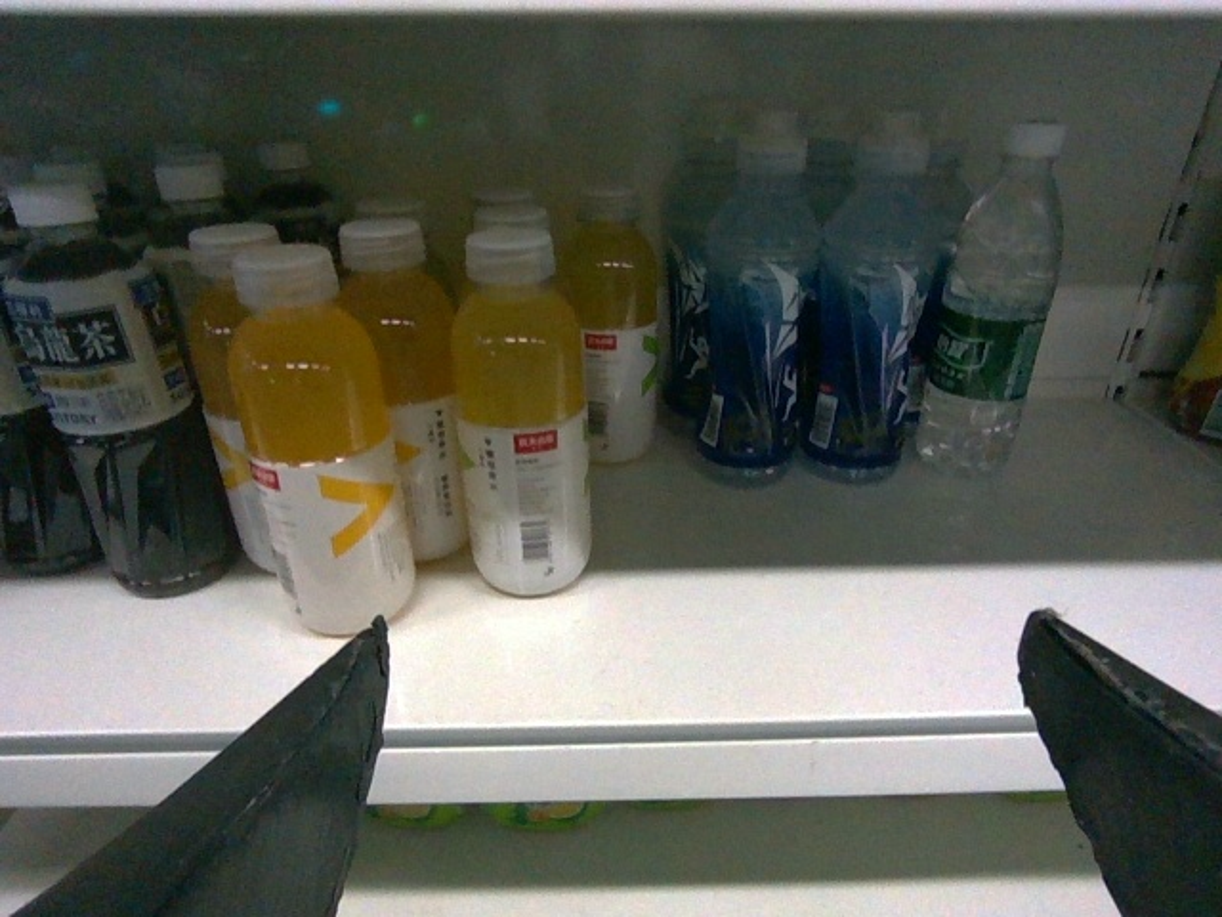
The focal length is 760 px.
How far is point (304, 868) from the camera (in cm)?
7.8
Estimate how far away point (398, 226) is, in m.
0.380
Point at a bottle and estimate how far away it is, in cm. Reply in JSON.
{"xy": [1003, 272], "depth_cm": 46.9}
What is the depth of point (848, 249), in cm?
46.8
